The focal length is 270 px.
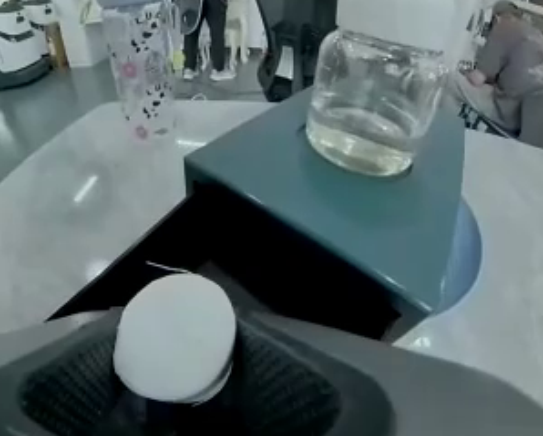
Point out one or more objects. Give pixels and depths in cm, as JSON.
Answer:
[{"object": "drawer", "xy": [303, 265], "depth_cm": 15.2}]

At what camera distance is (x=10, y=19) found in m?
1.75

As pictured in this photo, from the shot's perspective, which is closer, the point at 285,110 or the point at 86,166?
the point at 285,110

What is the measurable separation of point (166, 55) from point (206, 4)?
8.564ft

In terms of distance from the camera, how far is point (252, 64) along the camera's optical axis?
305.3cm

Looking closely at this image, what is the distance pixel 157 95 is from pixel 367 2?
26.0 centimetres

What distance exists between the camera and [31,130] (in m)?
1.70

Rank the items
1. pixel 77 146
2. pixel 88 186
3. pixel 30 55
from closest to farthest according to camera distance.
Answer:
1. pixel 88 186
2. pixel 77 146
3. pixel 30 55

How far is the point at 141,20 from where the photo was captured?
22.1 cm

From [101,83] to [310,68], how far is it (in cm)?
248.9

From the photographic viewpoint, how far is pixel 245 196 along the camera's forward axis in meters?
0.15

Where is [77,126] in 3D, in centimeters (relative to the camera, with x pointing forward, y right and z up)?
(36.6, -32.0, 15.1)

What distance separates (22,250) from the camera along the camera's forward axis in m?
0.20

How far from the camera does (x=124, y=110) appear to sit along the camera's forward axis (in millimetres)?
296

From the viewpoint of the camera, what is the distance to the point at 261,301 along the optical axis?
210 mm

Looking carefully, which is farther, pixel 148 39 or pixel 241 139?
pixel 148 39

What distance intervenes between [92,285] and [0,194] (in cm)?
28.6

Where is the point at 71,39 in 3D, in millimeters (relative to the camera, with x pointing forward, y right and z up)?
(2588, -2593, 2466)
